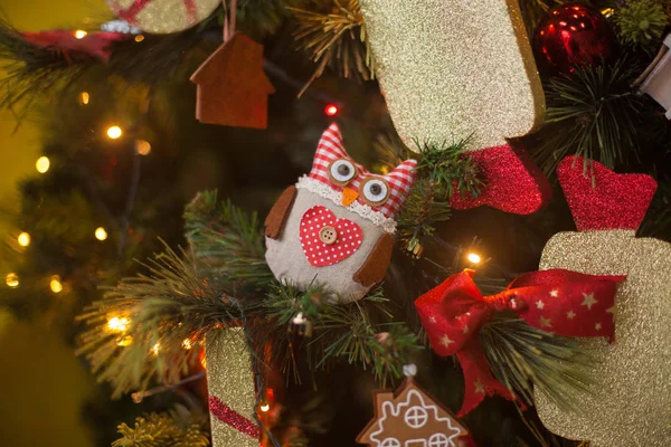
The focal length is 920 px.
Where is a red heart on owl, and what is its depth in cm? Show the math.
Position in the image: (328, 237)
Endpoints: (301, 225), (357, 249)
Size in the image = sqrt((357 - 301)^2 + (249 - 225)^2) = 61 px
Physical size: about 4.7 cm
Distance = focal length * physical size / size in the image = 920 * 4.7 / 61 = 70.9 cm
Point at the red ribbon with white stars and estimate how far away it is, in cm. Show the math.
Position in the image: (529, 303)
Endpoints: (428, 339), (616, 292)
Size in the image = sqrt((616 - 428)^2 + (339 - 292)^2) = 194 px
Physical size: about 14.5 cm
Distance = focal length * physical size / size in the image = 920 * 14.5 / 194 = 68.8 cm
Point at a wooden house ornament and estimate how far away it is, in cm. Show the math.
Position in the image: (234, 85)
Endpoints: (228, 125), (239, 34)
Size in the image = sqrt((239 - 228)^2 + (125 - 34)^2) = 92 px
Physical size: about 7.8 cm
Distance = focal length * physical size / size in the image = 920 * 7.8 / 92 = 78.0 cm
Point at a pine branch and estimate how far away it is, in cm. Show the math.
Position in the image: (154, 322)
Endpoints: (92, 364), (224, 279)
Size in the image = sqrt((224 - 92)^2 + (364 - 279)^2) = 157 px
Physical size: about 12.3 cm
Distance = focal length * physical size / size in the image = 920 * 12.3 / 157 = 72.1 cm
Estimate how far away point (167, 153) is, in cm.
97.3
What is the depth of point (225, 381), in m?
0.751
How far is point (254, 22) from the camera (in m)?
0.855
